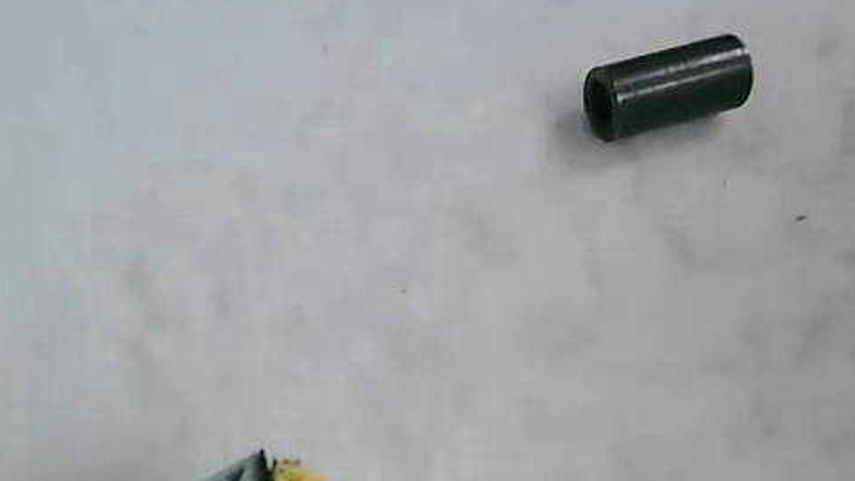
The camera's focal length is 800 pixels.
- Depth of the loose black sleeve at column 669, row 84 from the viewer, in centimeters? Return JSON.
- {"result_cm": 18.8}
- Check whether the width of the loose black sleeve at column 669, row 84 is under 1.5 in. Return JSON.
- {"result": true}
